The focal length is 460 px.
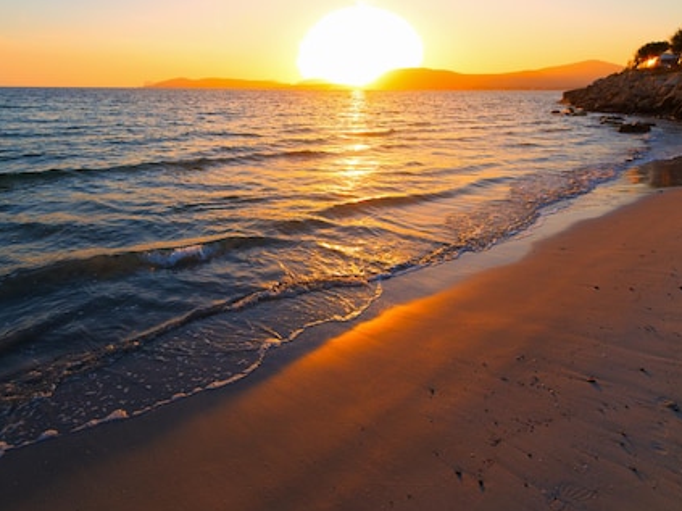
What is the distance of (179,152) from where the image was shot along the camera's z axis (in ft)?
76.5

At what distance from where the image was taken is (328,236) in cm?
1118

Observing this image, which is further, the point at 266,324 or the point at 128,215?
the point at 128,215

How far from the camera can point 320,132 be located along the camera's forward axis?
36838 millimetres

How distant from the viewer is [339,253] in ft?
32.7

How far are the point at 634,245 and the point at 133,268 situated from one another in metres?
10.3

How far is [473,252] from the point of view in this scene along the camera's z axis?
1042 centimetres

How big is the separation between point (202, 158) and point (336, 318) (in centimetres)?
1653

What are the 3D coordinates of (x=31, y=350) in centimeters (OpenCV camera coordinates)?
(-404, 124, 570)

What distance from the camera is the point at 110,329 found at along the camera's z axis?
631cm

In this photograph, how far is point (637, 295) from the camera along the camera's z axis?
25.3 ft

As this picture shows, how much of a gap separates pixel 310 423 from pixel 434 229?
8.17 m

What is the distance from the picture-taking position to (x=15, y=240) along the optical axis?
9433mm

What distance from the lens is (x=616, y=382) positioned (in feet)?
17.3

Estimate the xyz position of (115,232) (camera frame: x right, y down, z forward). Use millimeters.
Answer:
(-5278, -529, 10328)

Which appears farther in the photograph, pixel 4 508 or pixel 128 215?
pixel 128 215

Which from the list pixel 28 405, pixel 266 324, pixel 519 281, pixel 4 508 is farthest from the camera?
pixel 519 281

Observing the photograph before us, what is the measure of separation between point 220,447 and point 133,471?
0.76 meters

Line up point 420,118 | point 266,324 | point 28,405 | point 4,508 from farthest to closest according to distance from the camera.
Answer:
point 420,118, point 266,324, point 28,405, point 4,508

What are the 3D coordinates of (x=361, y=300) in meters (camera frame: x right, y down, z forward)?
(0.31, 0.73, 7.74)

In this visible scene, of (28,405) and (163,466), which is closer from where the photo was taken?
(163,466)

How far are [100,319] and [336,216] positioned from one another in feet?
24.5

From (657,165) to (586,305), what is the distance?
725 inches
